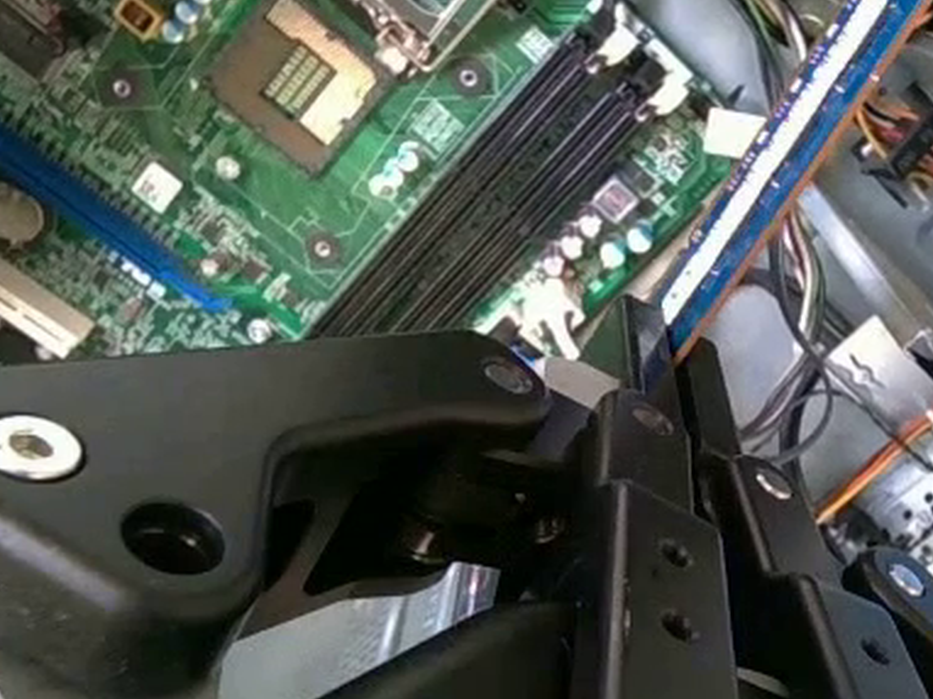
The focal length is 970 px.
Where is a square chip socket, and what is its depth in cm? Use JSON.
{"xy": [289, 76], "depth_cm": 29.6}
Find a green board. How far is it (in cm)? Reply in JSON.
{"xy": [274, 235], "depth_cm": 31.9}
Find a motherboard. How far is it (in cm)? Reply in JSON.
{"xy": [191, 76], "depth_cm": 29.5}
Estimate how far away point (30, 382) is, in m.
0.076
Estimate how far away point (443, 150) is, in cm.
30.8
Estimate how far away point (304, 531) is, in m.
0.092
